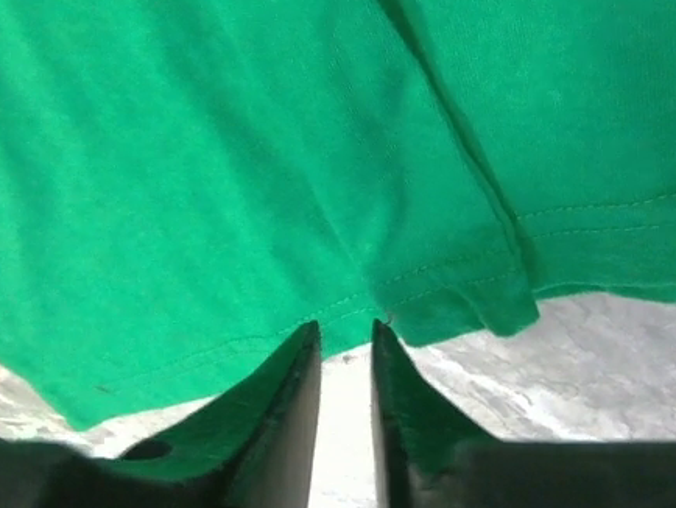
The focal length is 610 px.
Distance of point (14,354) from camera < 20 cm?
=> No.
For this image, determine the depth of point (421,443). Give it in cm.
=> 7.6
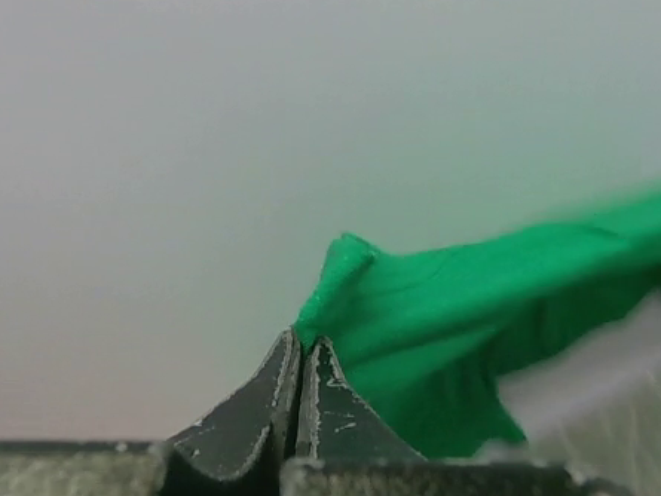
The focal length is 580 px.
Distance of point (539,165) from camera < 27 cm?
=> No.
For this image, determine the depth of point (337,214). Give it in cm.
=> 44.2
